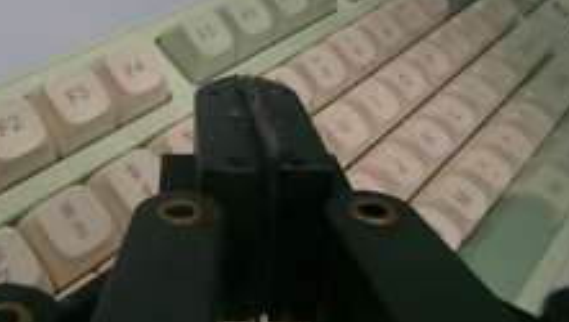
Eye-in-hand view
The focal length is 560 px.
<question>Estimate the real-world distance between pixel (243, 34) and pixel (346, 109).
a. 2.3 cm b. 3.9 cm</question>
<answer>b</answer>
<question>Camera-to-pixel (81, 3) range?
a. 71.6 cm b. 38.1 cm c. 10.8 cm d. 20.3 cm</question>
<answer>d</answer>
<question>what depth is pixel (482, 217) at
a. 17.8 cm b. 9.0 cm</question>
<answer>a</answer>
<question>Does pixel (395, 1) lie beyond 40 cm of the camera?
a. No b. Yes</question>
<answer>a</answer>
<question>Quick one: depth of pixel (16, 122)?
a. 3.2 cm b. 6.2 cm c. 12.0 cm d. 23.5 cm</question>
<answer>c</answer>
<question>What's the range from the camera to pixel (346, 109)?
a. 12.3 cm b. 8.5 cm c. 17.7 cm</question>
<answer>c</answer>
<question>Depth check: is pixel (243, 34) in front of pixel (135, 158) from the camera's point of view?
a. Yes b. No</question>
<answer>b</answer>
